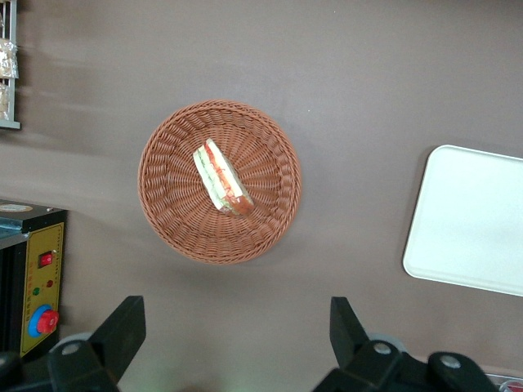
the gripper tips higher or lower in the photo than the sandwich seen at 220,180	lower
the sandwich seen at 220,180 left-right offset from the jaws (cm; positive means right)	-5.6
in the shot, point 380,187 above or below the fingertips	above
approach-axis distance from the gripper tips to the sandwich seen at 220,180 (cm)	35.8
